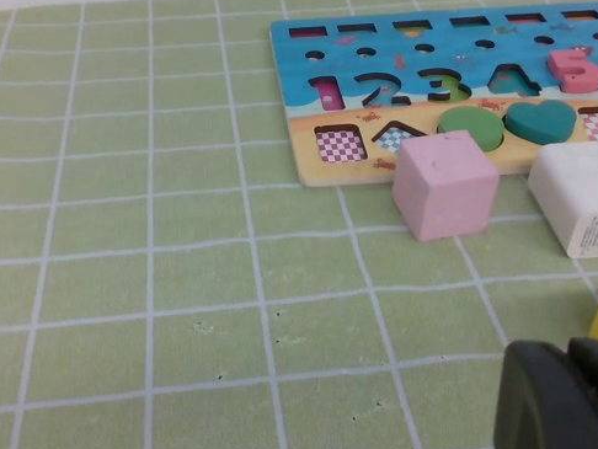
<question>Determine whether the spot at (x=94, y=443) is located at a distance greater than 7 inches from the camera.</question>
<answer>yes</answer>
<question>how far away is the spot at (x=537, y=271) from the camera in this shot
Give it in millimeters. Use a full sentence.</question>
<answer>The distance from the camera to the spot at (x=537, y=271) is 343 millimeters.</answer>
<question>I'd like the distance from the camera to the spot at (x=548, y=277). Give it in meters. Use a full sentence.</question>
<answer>The estimated depth of the spot at (x=548, y=277) from the camera is 0.340 meters.</answer>
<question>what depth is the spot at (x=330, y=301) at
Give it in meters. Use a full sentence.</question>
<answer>The spot at (x=330, y=301) has a depth from the camera of 0.325 meters.</answer>
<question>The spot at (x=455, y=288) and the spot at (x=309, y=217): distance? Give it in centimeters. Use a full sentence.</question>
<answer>distance from the spot at (x=455, y=288) to the spot at (x=309, y=217) is roughly 8.0 centimeters</answer>
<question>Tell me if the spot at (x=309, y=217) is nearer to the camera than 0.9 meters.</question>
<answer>yes</answer>
